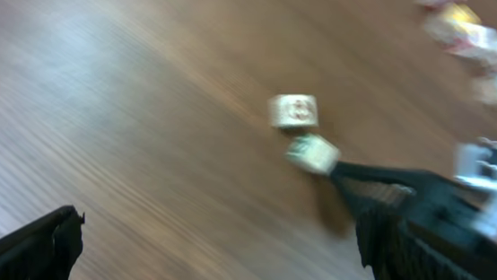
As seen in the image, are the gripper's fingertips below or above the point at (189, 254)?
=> In the image, the gripper's fingertips are above the point at (189, 254).
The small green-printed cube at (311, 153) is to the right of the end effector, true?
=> yes
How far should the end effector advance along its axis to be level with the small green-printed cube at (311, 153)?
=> Something like 17.5 centimetres.
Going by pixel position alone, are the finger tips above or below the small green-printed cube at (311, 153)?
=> The finger tips appear below the small green-printed cube at (311, 153) in the picture.
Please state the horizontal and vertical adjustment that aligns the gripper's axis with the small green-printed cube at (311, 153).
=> It's 8.8 centimetres to the right and 8.6 centimetres down in the gripper's frame.
